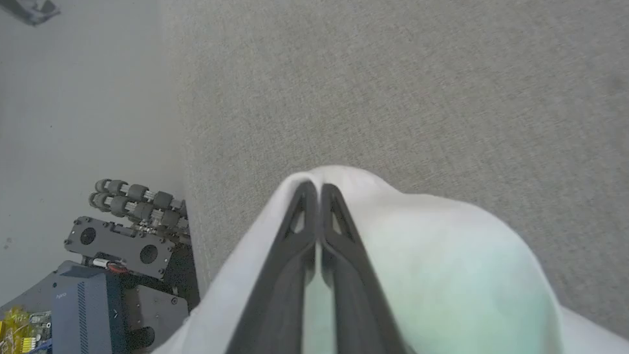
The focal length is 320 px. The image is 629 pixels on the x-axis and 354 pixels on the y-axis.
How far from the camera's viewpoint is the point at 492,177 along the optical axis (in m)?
0.170

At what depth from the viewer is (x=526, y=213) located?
0.160m

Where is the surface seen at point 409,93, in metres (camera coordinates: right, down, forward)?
(0.059, -0.052, 0.196)

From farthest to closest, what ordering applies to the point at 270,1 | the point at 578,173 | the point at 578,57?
1. the point at 270,1
2. the point at 578,57
3. the point at 578,173

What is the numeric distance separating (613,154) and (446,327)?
12.6cm

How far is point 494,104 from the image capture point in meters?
0.183

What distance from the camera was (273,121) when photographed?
215mm

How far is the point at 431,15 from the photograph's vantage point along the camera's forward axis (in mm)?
213

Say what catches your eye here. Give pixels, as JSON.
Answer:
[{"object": "white cloth", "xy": [454, 268]}]

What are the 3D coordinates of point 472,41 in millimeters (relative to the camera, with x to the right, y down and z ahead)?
(101, -87, 200)

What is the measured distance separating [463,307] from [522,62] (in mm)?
147

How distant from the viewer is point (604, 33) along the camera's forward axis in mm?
187

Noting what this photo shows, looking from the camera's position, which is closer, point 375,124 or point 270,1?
point 375,124

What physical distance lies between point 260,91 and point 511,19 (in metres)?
0.173

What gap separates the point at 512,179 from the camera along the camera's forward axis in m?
0.167

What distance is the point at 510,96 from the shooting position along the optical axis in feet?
0.600

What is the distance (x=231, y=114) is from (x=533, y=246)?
19.9 centimetres

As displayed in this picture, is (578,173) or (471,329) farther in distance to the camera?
(578,173)
